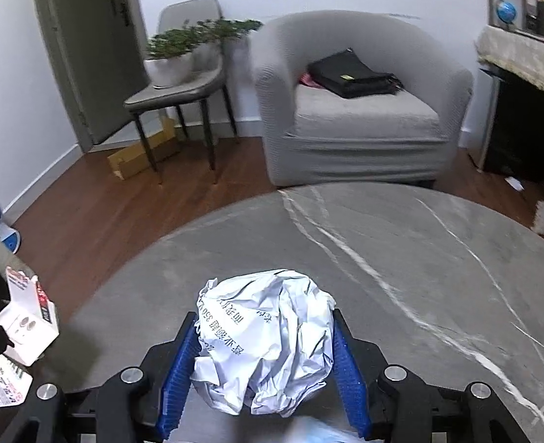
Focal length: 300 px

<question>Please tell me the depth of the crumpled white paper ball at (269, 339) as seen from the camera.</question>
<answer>The crumpled white paper ball at (269, 339) sits about 9.4 centimetres away.</answer>
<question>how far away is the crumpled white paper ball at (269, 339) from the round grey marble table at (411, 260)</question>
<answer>That's roughly 15.6 centimetres.</answer>
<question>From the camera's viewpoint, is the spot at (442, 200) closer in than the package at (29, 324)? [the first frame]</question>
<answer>No</answer>
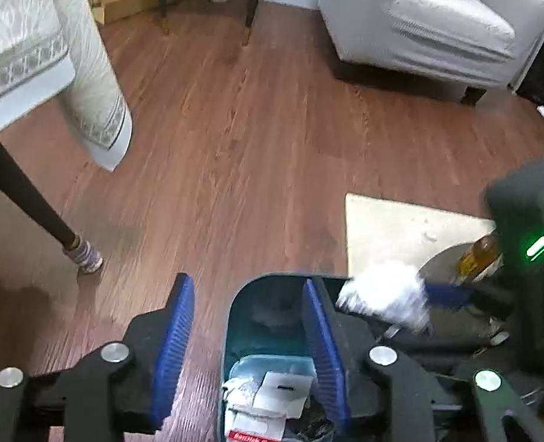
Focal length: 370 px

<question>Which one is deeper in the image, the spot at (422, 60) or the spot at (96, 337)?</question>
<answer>That would be the spot at (422, 60).</answer>
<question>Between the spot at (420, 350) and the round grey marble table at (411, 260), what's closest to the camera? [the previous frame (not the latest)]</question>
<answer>Should be the spot at (420, 350).</answer>
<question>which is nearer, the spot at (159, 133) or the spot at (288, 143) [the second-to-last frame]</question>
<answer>The spot at (288, 143), it seems.</answer>
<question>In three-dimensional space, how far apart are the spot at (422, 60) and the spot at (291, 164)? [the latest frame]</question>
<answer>approx 55.9 centimetres</answer>
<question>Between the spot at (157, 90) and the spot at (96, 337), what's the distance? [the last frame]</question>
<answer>They're about 70.6 centimetres apart.</answer>
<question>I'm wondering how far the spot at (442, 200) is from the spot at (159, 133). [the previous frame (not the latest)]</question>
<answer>Around 169.0 centimetres, point to point.</answer>
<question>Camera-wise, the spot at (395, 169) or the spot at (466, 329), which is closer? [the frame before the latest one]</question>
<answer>the spot at (466, 329)</answer>
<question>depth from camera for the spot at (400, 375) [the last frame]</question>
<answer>7.8 centimetres, roughly.</answer>
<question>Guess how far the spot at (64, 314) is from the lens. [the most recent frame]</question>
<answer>Approximately 57.3 centimetres.</answer>
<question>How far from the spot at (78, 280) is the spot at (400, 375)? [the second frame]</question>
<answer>They're about 67.1 centimetres apart.</answer>
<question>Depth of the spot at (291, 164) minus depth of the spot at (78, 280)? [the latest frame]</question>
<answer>The spot at (291, 164) is farther by 24.9 centimetres.</answer>
